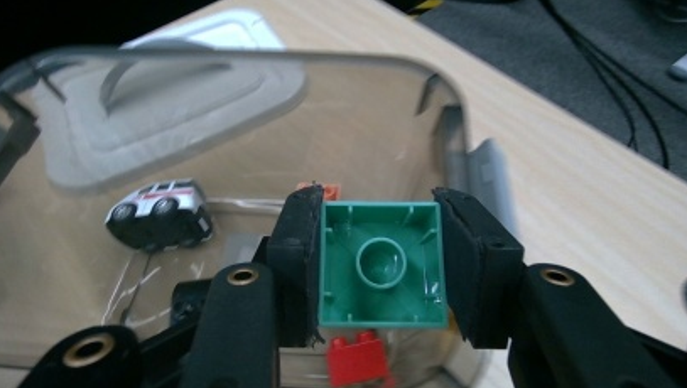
What's the length of the vector from the green brick located at (x=380, y=265) to the toy car located at (x=159, y=213)? 19.2cm
From this vantage point, how far off is the surface at (x=412, y=105)? 19.5cm
What is the depth value of the surface at (x=444, y=262)? 8.9cm
Tell me how far into the scene the toy car located at (x=159, y=213) sits, measured from the camera. 23.8cm
Depth of the green brick located at (x=380, y=265) from the viewer? 9.5cm
How far does the red brick located at (x=357, y=360) lie from the point of view of this shot? 19.4cm
What is the depth value of the surface at (x=326, y=19)? 42.1cm
From where this photo was taken, how far away is the surface at (x=70, y=326)? 25.1cm
